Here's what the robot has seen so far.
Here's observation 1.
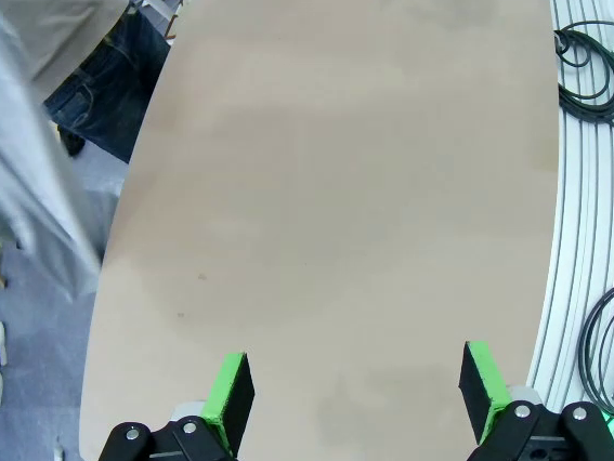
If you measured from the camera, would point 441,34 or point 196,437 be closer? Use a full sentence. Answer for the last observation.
Between point 441,34 and point 196,437, the one closer to the camera is point 196,437.
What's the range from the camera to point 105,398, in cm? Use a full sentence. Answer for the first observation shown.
Point 105,398 lies at roughly 50.0 centimeters from the camera.
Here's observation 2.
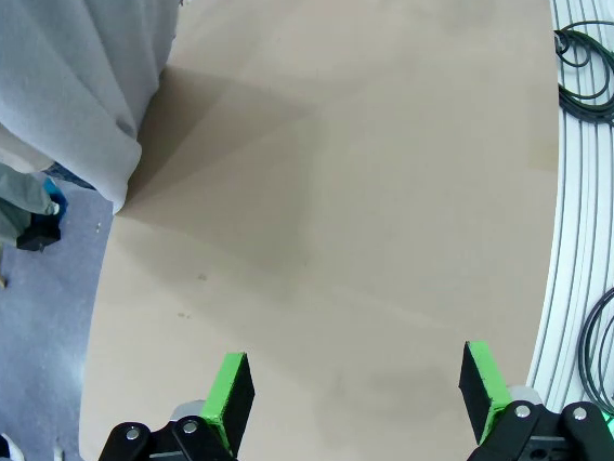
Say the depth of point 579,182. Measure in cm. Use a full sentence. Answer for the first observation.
Measured from the camera, point 579,182 is 49.6 centimeters away.
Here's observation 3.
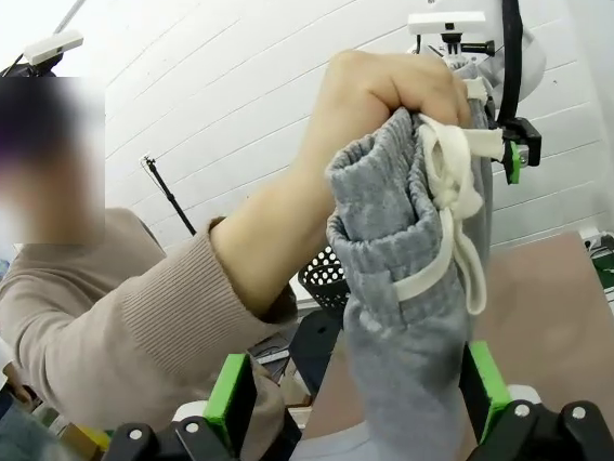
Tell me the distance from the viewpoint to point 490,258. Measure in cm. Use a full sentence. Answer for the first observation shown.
Point 490,258 is at a depth of 39.0 centimeters.
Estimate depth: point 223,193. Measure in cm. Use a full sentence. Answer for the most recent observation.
Point 223,193 is at a depth of 215.3 centimeters.
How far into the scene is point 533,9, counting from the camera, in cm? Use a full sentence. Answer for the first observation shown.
The picture puts point 533,9 at a depth of 41.8 centimeters.
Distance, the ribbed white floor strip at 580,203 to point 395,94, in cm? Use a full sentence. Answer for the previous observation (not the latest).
Point 395,94 lies at a distance from the ribbed white floor strip at 580,203 of about 33.4 centimeters.
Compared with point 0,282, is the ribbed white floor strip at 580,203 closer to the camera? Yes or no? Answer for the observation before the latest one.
yes
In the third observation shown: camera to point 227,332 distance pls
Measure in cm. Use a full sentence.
The estimated depth of point 227,332 from the camera is 24.1 centimeters.
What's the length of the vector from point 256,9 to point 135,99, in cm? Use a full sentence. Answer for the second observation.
Going straight from point 256,9 to point 135,99 covers 23.6 centimeters.
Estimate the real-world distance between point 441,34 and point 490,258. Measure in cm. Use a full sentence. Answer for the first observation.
The segment joining point 441,34 and point 490,258 has a length of 29.8 centimeters.
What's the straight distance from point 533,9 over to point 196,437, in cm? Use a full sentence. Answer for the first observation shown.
Taking depth into account, point 533,9 and point 196,437 are 59.8 centimeters apart.
